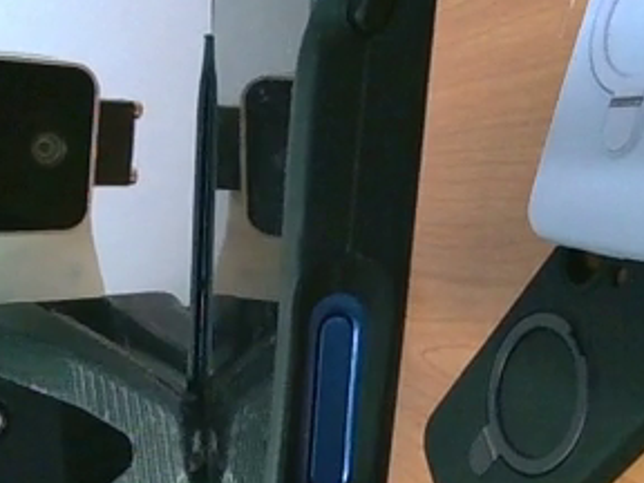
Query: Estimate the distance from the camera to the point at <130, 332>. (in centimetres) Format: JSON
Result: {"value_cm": 18.9}
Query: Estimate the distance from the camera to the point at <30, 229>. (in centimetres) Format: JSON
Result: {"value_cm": 21.0}
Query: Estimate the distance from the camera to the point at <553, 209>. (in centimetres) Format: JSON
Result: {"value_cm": 28.5}
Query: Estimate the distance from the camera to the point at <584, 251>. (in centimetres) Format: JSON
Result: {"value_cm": 28.7}
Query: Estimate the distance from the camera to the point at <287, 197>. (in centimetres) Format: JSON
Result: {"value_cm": 7.4}
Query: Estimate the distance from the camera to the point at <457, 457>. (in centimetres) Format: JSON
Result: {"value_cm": 33.5}
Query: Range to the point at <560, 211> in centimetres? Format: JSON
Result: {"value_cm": 28.3}
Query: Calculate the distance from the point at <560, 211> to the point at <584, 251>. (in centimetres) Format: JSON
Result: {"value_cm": 1.7}
